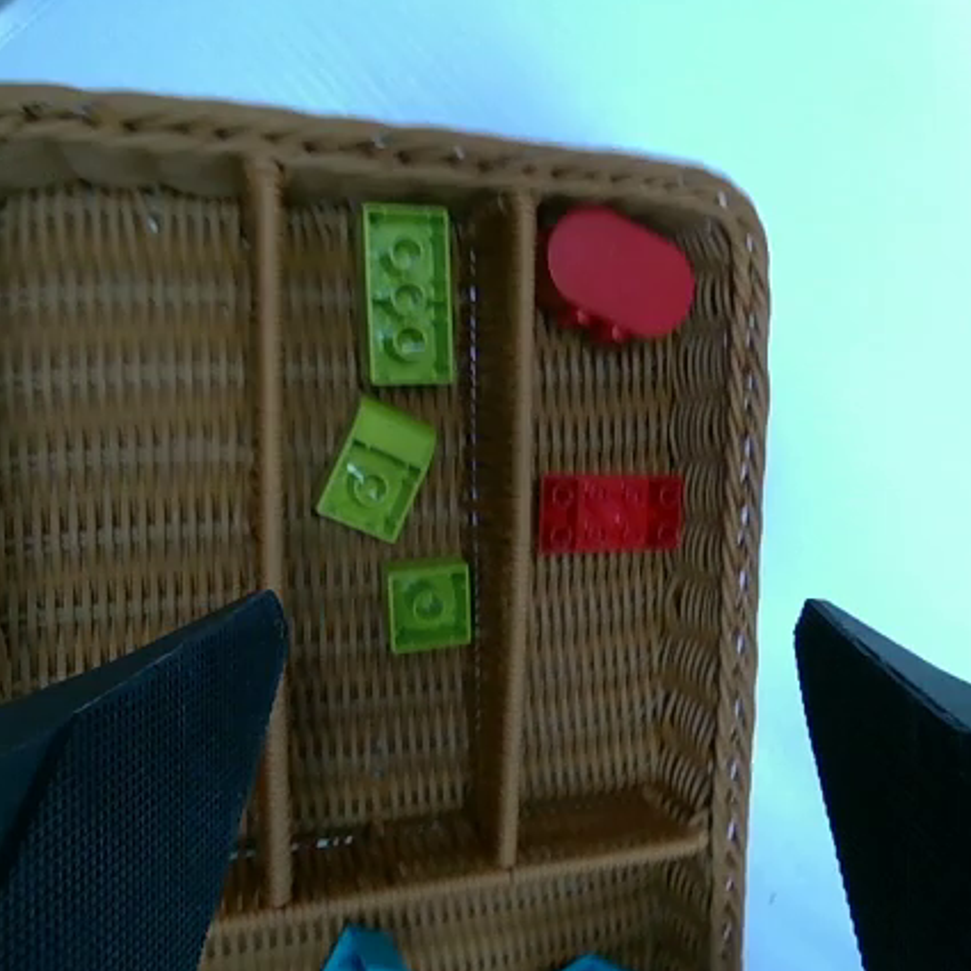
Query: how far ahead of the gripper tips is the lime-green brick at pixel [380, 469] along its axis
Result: 0.145 m along the approach axis.
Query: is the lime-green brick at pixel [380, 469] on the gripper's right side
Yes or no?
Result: no
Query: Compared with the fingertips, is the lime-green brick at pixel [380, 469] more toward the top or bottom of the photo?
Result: The lime-green brick at pixel [380, 469] is nearer the top of the photo than the fingertips.
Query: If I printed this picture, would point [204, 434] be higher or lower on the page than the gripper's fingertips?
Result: In the picture, point [204, 434] appears higher than the gripper's fingertips.
